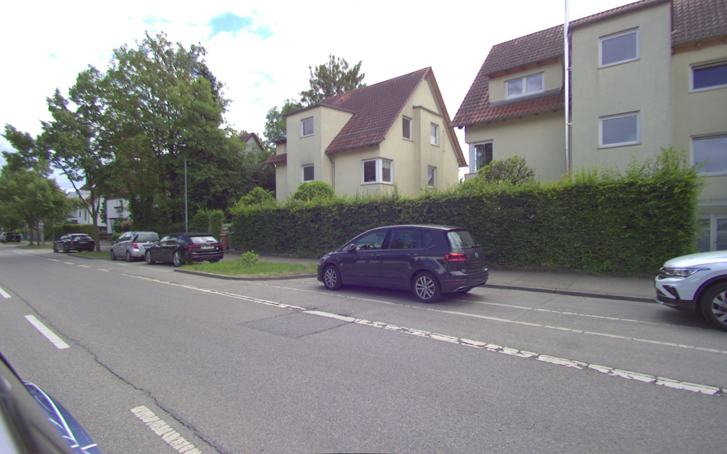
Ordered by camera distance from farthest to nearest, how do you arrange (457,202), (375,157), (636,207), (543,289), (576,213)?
(375,157)
(457,202)
(576,213)
(636,207)
(543,289)

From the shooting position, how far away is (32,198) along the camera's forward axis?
130 feet

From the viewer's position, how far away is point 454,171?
92.0ft

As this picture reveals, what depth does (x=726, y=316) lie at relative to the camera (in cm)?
522

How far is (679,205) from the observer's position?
8895 millimetres

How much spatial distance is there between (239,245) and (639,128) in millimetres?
18749

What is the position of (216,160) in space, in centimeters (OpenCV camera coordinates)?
(-1009, -449, 2685)

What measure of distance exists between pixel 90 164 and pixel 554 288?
26097mm

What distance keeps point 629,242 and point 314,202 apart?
1187cm

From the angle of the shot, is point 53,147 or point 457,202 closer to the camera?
point 457,202

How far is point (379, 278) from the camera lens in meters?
8.30

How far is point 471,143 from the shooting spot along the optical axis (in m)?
17.5

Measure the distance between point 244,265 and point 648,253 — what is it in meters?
11.9

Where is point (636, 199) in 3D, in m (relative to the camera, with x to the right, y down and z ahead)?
(7.00, -0.64, 9.49)

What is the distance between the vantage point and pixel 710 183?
874 centimetres

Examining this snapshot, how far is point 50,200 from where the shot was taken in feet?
130

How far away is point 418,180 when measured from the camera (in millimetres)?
23344

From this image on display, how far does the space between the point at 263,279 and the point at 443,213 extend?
247 inches

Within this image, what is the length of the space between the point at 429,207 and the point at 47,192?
145 ft

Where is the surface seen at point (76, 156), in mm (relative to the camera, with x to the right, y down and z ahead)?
(-16669, -3988, 22363)

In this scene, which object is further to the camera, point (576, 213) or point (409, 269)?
point (576, 213)

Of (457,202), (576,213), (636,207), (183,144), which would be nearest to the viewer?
(636,207)

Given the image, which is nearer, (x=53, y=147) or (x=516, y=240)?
(x=516, y=240)
